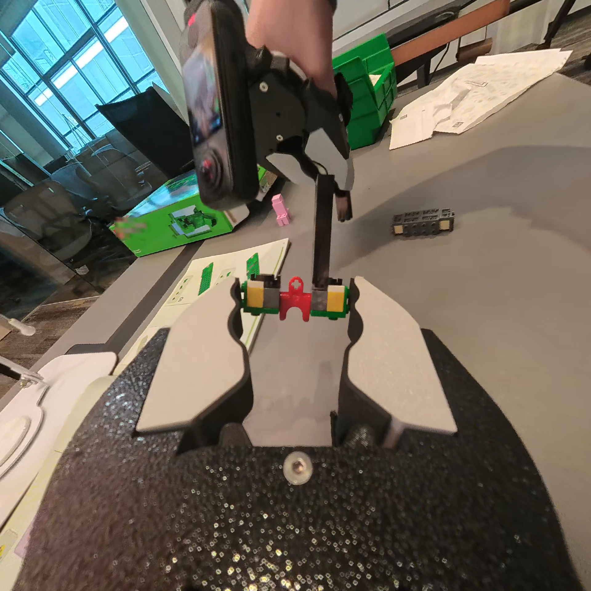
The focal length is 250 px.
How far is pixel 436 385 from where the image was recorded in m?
0.071

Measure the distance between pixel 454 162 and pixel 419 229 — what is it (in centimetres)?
14.9

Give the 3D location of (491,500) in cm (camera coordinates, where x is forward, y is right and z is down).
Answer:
(4.9, 3.8, 4.0)

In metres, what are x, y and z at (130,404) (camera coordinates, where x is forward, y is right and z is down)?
(0.065, -0.043, 0.029)

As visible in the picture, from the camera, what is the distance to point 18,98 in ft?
12.527

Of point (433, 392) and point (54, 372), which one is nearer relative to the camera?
point (433, 392)

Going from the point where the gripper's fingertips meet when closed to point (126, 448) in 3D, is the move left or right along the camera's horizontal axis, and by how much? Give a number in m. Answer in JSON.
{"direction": "left", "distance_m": 0.038}

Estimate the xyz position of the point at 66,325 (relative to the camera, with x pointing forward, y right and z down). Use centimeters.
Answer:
(217.6, -201.4, 26.6)

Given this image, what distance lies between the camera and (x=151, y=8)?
2.843 metres

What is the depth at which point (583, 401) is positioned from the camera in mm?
122

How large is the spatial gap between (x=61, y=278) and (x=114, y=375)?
375.1cm

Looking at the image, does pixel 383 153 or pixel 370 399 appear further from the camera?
pixel 383 153

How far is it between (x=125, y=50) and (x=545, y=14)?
4814 millimetres

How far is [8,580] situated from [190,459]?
0.870ft

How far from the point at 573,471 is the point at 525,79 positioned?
1.745ft

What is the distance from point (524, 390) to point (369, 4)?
4.239 meters

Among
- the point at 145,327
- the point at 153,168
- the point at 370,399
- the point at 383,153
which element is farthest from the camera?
the point at 153,168

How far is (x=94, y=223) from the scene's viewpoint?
271.6cm

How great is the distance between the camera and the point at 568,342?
0.141 metres

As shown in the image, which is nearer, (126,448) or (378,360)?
(126,448)

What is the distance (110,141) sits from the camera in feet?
10.079

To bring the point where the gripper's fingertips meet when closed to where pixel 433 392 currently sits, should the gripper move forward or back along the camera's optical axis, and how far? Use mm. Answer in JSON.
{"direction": "back", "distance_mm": 76}

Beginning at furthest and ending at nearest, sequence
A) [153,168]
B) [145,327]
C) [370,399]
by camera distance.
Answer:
[153,168] > [145,327] > [370,399]

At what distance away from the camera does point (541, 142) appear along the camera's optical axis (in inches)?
10.83

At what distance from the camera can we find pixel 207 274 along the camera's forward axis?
360 mm

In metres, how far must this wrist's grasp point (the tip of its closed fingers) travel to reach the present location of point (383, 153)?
0.387

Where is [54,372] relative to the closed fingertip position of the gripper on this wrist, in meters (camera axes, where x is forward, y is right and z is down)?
(0.189, -0.323, 0.112)
